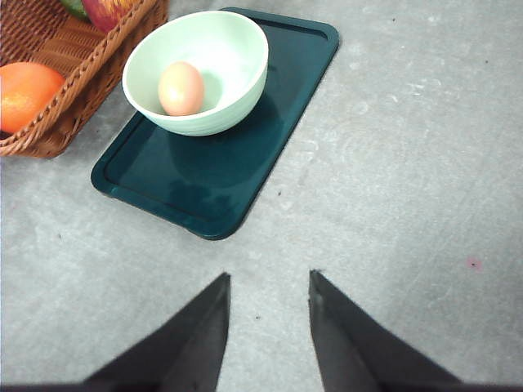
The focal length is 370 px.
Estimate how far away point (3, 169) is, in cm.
38.9
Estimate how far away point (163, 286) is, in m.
0.300
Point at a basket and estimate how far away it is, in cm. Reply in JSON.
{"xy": [49, 49], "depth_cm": 46.7}
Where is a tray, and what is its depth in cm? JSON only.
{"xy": [246, 156], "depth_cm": 34.3}
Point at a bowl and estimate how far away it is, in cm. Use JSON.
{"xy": [221, 57], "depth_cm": 37.6}
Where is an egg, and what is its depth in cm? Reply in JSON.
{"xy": [181, 89], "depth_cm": 34.0}
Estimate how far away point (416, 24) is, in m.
0.394
